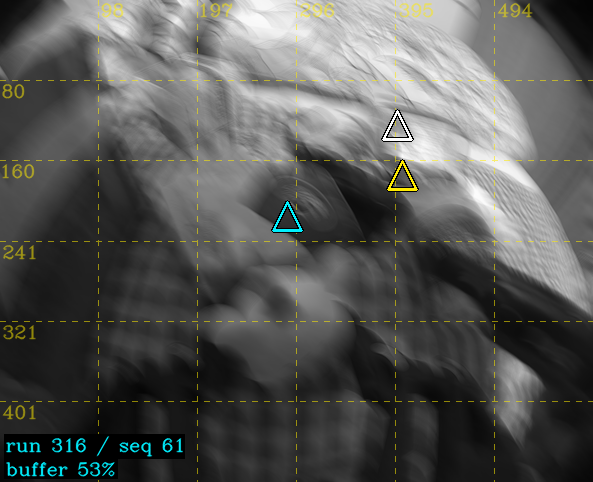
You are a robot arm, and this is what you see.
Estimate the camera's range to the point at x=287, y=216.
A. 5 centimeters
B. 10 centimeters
B.
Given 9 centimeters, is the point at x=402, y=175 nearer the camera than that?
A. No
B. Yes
A.
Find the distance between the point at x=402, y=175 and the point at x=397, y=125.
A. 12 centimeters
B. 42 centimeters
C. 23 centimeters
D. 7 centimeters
D.
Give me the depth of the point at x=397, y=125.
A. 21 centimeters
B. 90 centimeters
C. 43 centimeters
A.
